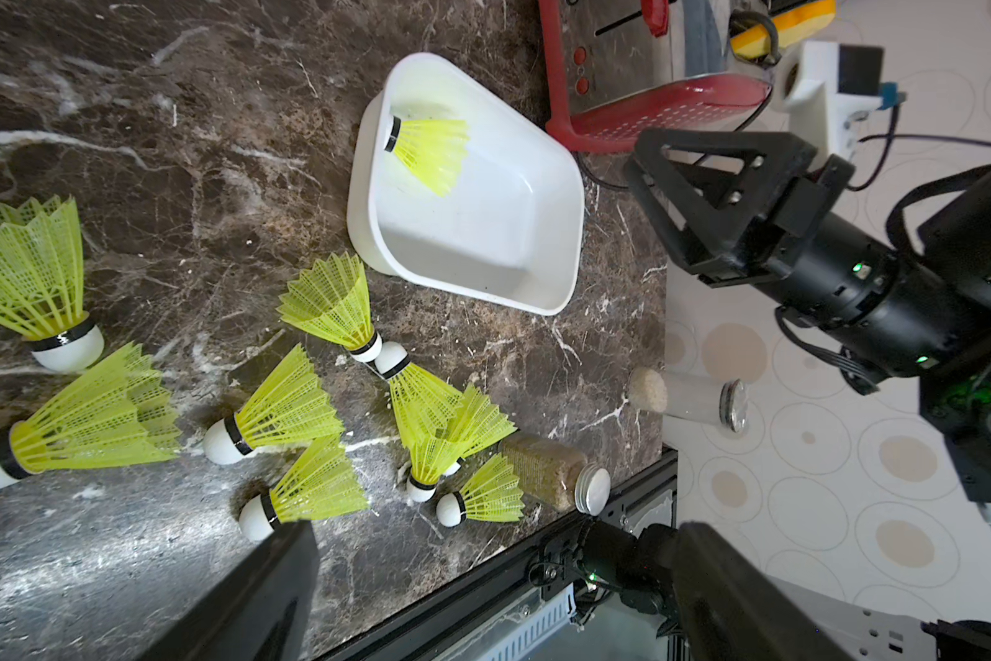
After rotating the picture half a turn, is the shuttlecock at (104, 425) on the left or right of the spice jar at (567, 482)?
right
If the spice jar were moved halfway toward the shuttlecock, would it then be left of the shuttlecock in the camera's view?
no
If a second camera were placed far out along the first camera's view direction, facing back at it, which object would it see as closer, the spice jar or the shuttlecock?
the spice jar
